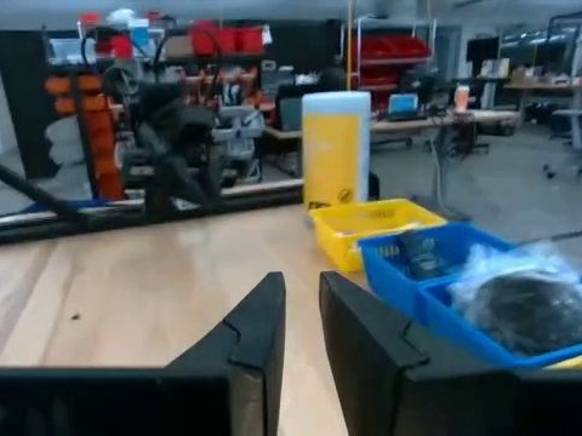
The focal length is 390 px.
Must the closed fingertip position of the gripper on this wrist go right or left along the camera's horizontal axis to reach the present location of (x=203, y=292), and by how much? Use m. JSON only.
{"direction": "left", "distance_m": 0.110}

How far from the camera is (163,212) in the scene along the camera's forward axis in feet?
2.345

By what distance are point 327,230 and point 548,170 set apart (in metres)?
4.575

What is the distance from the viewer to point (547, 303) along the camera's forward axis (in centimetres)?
34.2

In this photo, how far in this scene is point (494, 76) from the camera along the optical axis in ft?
14.824

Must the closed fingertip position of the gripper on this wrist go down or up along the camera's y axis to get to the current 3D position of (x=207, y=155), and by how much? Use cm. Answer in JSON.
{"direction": "up", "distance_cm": 10.8}

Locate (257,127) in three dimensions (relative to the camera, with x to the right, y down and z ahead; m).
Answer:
(-0.206, -0.545, 2.370)

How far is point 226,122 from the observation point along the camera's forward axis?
7.570 feet

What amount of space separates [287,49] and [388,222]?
3.596 metres

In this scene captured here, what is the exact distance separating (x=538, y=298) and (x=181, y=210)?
57.1 cm

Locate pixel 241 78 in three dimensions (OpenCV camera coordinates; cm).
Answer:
(-30.6, -86.0, 240.2)

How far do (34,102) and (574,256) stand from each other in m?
4.225

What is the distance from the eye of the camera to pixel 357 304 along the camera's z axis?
8.4cm

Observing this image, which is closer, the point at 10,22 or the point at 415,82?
the point at 415,82

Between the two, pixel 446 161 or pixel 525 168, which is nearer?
pixel 446 161

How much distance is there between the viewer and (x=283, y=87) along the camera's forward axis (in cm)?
246.1

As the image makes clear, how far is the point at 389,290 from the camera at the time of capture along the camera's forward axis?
16.48 inches

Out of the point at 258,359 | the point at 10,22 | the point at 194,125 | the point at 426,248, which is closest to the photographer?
the point at 258,359

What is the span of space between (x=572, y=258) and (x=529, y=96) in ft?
9.988

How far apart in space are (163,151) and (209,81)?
1.951 m

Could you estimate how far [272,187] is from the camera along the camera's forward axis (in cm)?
84.5

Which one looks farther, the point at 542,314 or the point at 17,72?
the point at 17,72

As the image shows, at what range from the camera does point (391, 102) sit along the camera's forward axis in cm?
284.4

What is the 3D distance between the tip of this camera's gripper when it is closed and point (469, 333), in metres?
0.249

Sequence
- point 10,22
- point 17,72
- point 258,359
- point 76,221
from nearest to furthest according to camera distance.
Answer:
1. point 258,359
2. point 76,221
3. point 17,72
4. point 10,22

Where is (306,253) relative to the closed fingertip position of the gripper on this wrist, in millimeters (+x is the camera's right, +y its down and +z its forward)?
(18, 32, 464)

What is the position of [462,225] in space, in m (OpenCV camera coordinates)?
(0.210, 0.010, 0.499)
